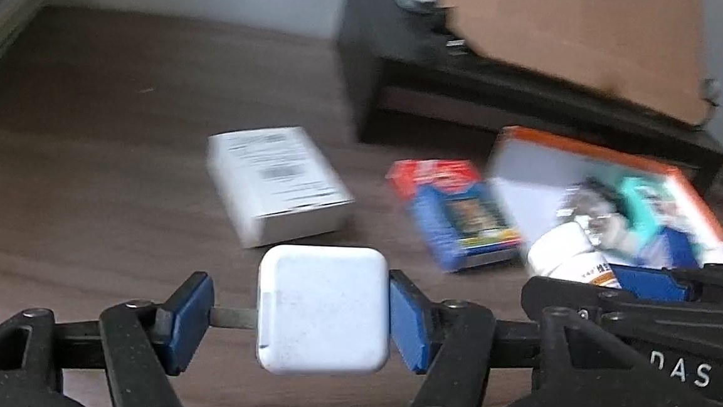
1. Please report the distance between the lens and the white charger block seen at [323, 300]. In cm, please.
I'd say 13.2 cm.
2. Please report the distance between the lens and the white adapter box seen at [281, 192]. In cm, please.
I'd say 26.5 cm.
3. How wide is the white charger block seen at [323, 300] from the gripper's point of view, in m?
0.038 m or so.
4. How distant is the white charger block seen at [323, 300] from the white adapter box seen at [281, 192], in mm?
I get 137 mm.
